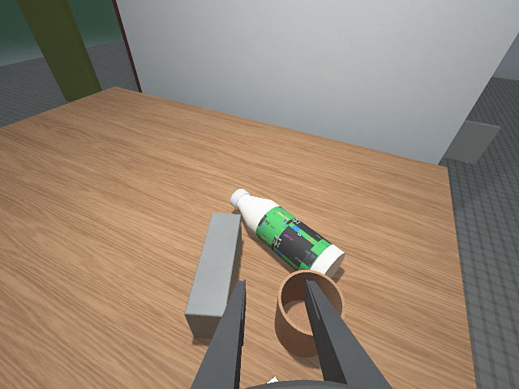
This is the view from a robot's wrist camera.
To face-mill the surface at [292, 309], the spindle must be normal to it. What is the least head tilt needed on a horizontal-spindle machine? 90°.
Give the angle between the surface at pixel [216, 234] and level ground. 0°.
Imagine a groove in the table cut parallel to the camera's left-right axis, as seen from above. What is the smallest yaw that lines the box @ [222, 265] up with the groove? 87°.
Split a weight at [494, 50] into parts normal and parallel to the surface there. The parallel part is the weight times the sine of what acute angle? 90°.
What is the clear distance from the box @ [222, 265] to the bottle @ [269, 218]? 1.2 cm.
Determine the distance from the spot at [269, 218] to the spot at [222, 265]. 8.8 cm.
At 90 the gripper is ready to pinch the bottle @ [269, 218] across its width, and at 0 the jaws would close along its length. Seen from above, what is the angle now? 47°.
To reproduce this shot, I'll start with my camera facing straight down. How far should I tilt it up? 48°.
